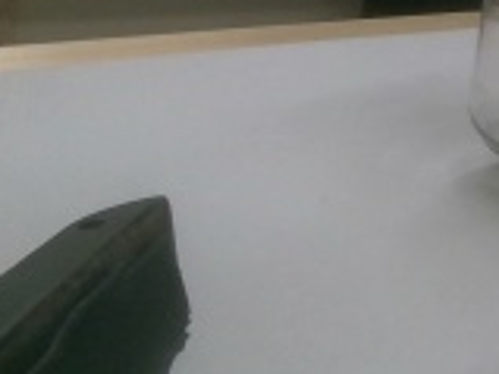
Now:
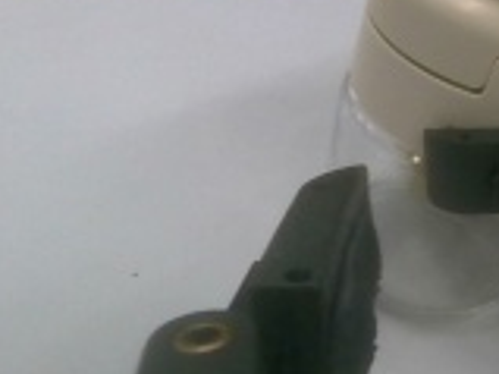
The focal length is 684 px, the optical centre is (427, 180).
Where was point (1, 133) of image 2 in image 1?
[214, 125]
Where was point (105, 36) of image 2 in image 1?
[274, 76]
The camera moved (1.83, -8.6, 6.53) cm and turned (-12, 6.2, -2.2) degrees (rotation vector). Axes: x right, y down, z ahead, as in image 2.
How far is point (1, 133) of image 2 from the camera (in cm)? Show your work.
Match in image 1: (214, 125)
Lens distortion: small
Corrected for the turn = (214, 125) rotated by (12, -6.2, 2.2) degrees = (124, -40)
Disparity in y = -40 - 133 = -173 px
Pixels from centre = -40 - 180 = -220 px
Depth = (focal length * move down - pixels from centre * move ahead) / disparity = (684 * (-8.6) - (-220) * 6.53) / (-173) = (-5882.4 - (-1436.6)) / (-173) = -4445.8 / (-173) = 25.7 cm
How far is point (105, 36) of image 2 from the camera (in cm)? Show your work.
Match in image 1: (274, 76)
Lens distortion: small
Corrected for the turn = (274, 76) rotated by (12, -6.2, 2.2) degrees = (190, -92)
Disparity in y = -92 - 36 = -128 px
Pixels from centre = -92 - 180 = -272 px
Depth = (focal length * move down - pixels from centre * move ahead) / disparity = (684 * (-8.6) - (-272) * 6.53) / (-128) = (-5882.4 - (-1776.16)) / (-128) = -4106.24 / (-128) = 32.1 cm
